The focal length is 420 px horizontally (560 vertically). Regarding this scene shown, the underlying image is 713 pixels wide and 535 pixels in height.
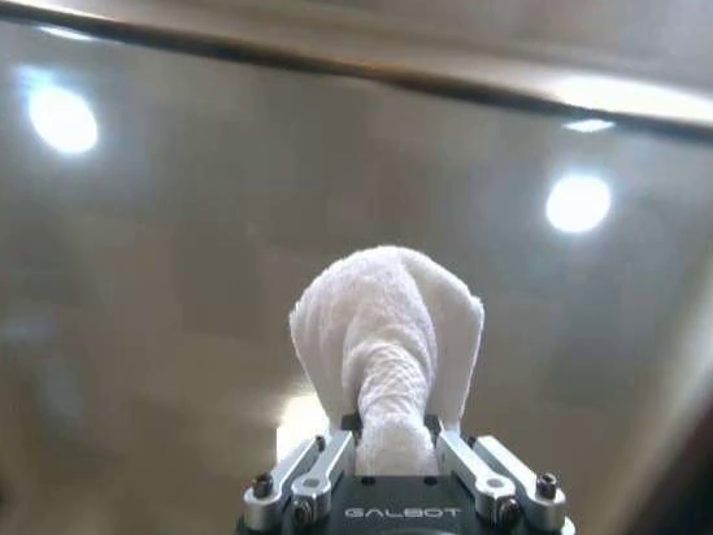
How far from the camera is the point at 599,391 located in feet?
3.727

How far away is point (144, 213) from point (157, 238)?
2.22 inches

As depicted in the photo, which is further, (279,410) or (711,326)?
(279,410)

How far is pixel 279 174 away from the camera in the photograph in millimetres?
982

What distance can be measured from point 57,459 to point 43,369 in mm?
367

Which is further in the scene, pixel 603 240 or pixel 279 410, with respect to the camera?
pixel 279 410

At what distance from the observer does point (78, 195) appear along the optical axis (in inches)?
42.52

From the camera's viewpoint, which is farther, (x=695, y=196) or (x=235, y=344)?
(x=235, y=344)

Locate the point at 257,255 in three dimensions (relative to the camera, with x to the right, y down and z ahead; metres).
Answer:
(-0.250, -0.023, 1.084)

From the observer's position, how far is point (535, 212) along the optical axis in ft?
3.088

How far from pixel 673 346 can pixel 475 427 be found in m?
0.536

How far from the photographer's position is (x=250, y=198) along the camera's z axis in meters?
1.016

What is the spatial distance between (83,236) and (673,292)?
1500 millimetres

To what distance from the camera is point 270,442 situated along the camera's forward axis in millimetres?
1394

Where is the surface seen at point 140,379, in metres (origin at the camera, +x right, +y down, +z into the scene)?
(-0.686, 0.269, 1.344)

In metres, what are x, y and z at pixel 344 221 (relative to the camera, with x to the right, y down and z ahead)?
(-0.026, -0.082, 1.010)

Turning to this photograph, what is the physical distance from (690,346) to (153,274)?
53.85 inches

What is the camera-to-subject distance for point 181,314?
3.952ft

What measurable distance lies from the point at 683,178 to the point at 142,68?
116.6 cm

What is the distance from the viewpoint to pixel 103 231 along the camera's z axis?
1.116 metres

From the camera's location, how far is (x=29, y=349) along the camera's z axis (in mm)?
1350
